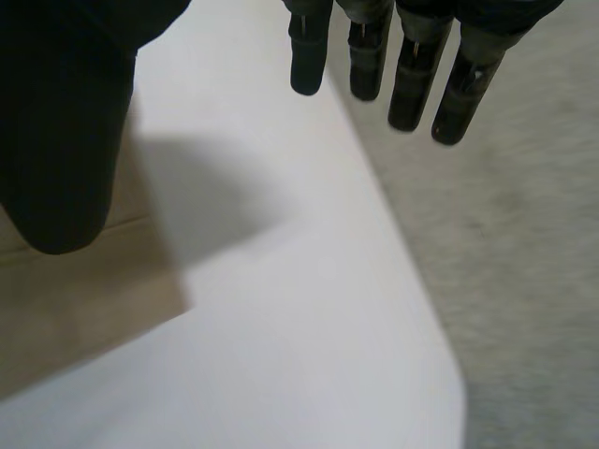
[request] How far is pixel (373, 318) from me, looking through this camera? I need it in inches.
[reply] 15.2 inches
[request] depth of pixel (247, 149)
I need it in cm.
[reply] 29.8 centimeters
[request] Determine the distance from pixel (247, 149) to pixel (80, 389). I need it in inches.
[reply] 8.1 inches
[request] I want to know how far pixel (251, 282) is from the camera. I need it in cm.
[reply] 24.3 centimeters
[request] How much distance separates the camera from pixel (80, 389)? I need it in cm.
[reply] 14.0 centimeters
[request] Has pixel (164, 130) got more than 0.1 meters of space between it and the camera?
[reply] yes
